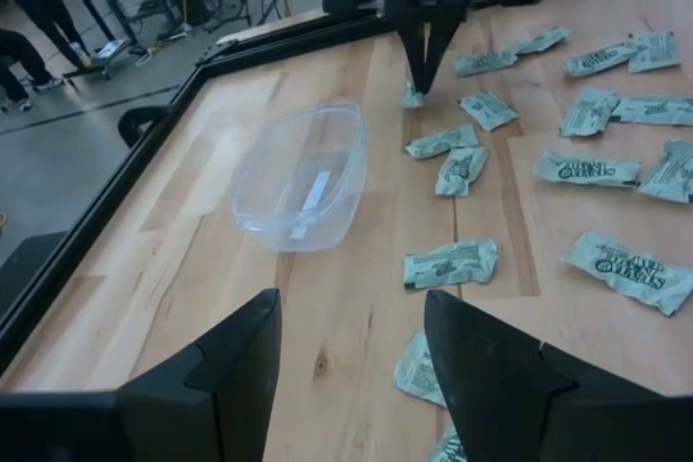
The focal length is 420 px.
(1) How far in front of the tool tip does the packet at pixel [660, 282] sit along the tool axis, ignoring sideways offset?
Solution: 99 mm
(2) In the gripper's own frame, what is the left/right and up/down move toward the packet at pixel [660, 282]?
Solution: right 171 mm, down 43 mm
